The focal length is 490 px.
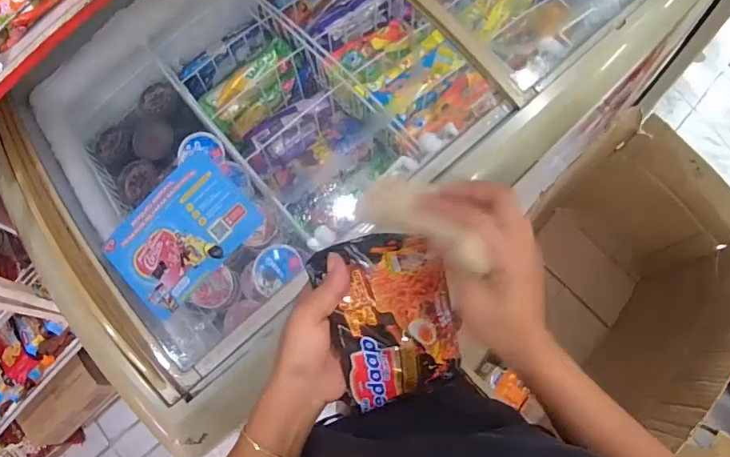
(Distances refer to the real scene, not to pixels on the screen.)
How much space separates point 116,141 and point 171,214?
390mm

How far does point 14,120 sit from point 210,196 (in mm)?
346

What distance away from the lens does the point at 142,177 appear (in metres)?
0.781

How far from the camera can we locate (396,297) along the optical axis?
1.219ft

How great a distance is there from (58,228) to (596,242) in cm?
88.8

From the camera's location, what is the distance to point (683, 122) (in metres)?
1.501

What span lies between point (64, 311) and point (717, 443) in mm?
1310

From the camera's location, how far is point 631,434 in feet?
1.035

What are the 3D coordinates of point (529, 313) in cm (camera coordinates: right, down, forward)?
(11.0, 5.7, 31.3)

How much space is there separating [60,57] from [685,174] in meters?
0.967

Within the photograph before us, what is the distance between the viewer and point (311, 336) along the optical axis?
344 millimetres

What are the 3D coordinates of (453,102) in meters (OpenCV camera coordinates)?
(0.141, -0.201, 0.757)

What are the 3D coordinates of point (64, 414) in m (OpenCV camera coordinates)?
(-0.835, 0.511, 1.102)

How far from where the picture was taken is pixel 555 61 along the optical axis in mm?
614

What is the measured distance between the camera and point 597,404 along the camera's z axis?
0.317 m

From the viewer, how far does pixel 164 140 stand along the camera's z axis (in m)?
0.785

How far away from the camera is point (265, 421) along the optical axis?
0.339 m
